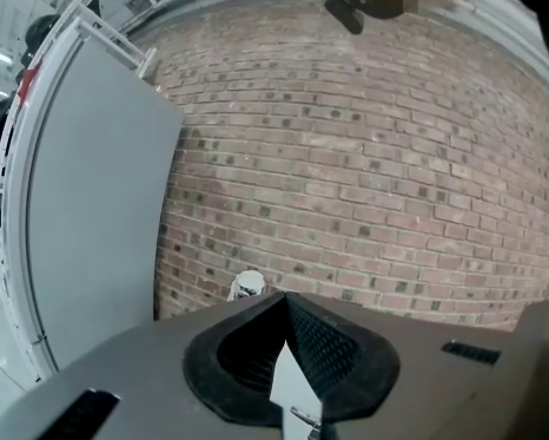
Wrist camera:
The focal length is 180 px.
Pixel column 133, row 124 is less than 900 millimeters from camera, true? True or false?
True
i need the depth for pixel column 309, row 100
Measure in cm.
Approximately 59.4 centimeters
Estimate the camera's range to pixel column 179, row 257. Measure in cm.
Approximately 73.9 centimeters
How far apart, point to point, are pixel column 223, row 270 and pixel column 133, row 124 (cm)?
Approximately 61.6 centimeters
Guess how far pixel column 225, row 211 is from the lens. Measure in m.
Approximately 0.680 meters
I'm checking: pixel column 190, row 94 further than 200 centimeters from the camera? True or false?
False
